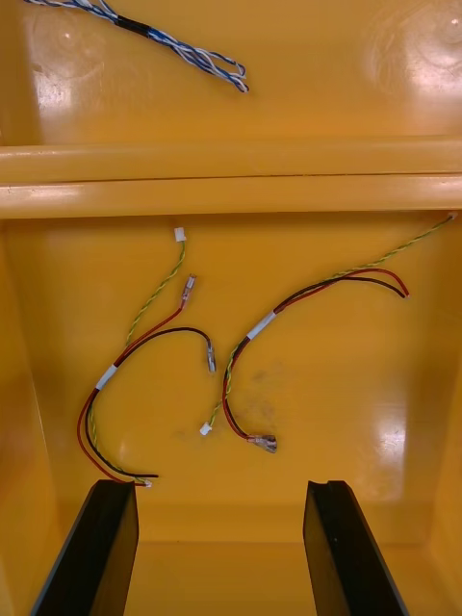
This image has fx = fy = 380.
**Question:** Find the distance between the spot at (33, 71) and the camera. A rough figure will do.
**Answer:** 21 centimetres

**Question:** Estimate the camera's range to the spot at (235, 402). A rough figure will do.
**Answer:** 27 centimetres

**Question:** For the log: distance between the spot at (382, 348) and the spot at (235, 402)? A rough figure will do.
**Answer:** 11 centimetres

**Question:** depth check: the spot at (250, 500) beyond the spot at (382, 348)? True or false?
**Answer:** true

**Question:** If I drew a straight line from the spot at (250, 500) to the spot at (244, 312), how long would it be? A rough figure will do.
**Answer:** 16 centimetres

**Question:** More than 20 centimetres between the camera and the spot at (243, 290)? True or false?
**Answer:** true

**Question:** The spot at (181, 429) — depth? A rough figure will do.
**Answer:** 28 centimetres

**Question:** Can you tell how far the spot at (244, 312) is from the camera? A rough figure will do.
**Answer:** 25 centimetres

